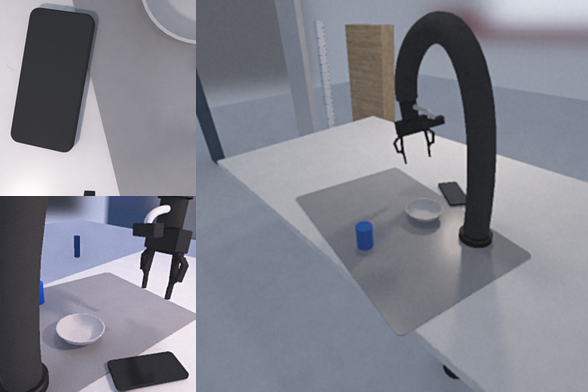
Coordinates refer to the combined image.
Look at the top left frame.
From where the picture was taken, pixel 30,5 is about 0.25 metres away.
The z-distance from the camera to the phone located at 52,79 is 0.24 metres.
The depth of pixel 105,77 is 0.24 metres.
